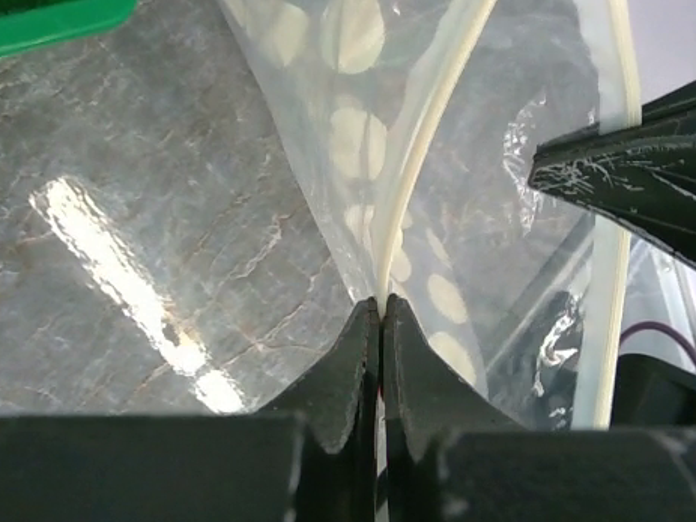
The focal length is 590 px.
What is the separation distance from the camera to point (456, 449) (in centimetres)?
3.3

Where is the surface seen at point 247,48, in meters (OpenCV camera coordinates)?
(-0.053, -0.111, 0.309)

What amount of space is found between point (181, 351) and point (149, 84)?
5.25 inches

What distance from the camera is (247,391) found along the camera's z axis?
33.6cm

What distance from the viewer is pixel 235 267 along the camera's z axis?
324 millimetres

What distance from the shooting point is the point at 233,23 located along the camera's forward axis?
30.5cm

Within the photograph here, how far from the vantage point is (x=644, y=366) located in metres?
0.39

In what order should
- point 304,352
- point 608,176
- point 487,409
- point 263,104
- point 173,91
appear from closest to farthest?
1. point 487,409
2. point 608,176
3. point 173,91
4. point 263,104
5. point 304,352

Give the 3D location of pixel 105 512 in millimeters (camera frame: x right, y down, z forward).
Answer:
(-13, 13, 33)

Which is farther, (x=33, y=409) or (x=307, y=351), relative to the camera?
(x=307, y=351)

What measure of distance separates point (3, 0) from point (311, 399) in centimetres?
23.6

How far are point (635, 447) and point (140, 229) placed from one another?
0.28 meters

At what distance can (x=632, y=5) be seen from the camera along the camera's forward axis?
0.51m

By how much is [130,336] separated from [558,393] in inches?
14.34

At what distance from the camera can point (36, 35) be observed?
20.3 centimetres

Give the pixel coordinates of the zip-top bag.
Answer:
[337,44]

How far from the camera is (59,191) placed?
0.880 feet

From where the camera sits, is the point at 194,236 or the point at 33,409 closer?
the point at 33,409
